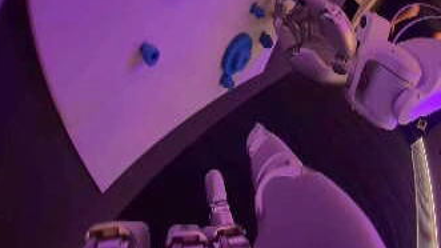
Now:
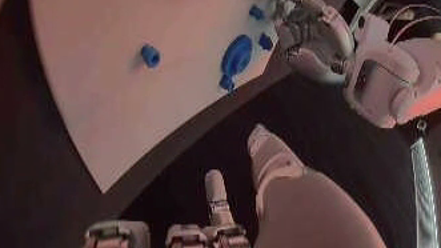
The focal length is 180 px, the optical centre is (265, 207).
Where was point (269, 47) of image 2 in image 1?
[270, 45]
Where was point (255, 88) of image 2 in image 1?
[255, 87]
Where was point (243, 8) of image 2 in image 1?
[243, 6]
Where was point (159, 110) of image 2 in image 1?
[158, 108]
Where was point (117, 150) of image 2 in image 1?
[116, 149]
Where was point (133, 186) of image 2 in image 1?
[133, 185]
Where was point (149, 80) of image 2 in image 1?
[148, 78]
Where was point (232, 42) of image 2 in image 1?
[232, 40]
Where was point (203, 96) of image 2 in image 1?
[202, 94]
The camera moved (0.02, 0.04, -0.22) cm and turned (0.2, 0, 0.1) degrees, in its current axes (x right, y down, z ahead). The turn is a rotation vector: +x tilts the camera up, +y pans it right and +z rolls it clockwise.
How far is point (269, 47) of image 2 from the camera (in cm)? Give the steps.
Same point in image 1: (270, 45)
Lens distortion: too large to triangulate
Depth ≈ 27.5 cm
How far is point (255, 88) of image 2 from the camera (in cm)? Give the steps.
Same point in image 1: (255, 87)
Lens distortion: too large to triangulate
Depth ≈ 45.0 cm
